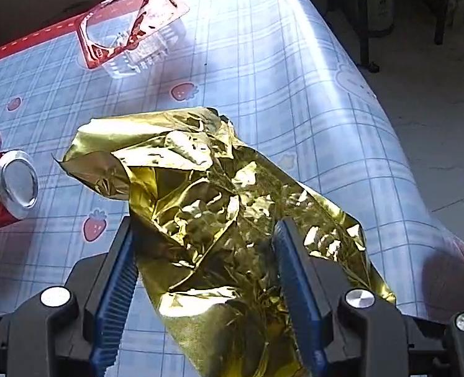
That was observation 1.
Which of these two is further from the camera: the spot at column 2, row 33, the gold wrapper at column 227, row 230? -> spot at column 2, row 33
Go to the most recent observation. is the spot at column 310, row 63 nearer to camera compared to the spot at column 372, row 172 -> no
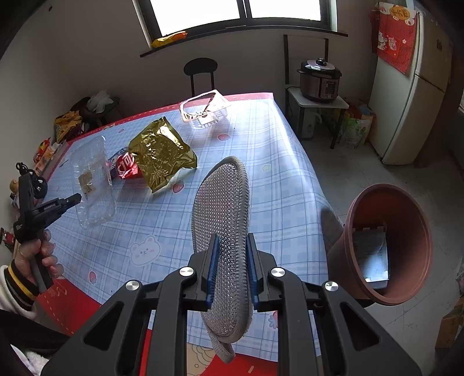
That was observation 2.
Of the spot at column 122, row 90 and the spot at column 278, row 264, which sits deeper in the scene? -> spot at column 122, row 90
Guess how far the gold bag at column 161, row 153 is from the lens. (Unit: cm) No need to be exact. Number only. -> 34
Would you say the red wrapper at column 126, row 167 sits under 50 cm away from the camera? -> yes
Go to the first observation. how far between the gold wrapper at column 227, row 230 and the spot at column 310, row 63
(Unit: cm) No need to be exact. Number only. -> 25
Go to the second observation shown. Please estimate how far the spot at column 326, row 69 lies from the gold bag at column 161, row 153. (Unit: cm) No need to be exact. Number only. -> 107
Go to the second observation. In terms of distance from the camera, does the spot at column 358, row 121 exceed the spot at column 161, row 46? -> yes
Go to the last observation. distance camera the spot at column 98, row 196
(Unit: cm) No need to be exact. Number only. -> 30
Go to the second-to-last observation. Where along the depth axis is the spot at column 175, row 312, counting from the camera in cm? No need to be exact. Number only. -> 12
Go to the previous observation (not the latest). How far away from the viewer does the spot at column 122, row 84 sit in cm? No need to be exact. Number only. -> 41
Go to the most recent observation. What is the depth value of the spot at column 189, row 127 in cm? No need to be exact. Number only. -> 46
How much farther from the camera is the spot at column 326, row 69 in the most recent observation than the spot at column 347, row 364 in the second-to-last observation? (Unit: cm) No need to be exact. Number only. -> 70
